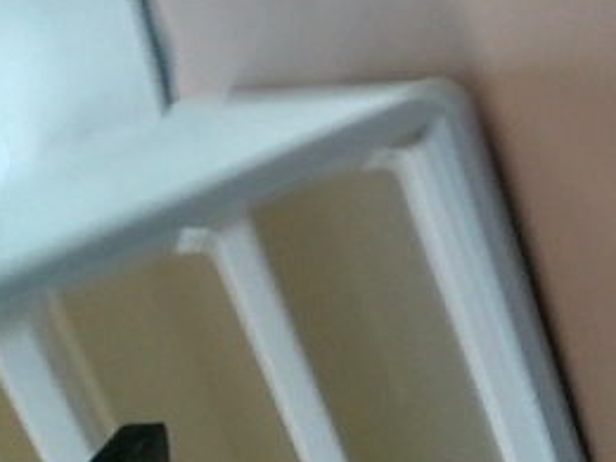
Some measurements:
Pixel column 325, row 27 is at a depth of 419 millimeters.
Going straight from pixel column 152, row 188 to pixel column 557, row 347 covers 154 millimeters.
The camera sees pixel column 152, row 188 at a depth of 311 millimeters.
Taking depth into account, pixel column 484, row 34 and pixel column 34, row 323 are 160 millimeters apart.
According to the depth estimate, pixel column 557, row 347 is 334 millimeters from the camera.
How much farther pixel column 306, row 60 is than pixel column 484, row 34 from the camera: 168 millimeters.
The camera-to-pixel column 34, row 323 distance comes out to 283 millimeters.
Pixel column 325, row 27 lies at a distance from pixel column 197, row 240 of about 164 millimeters.
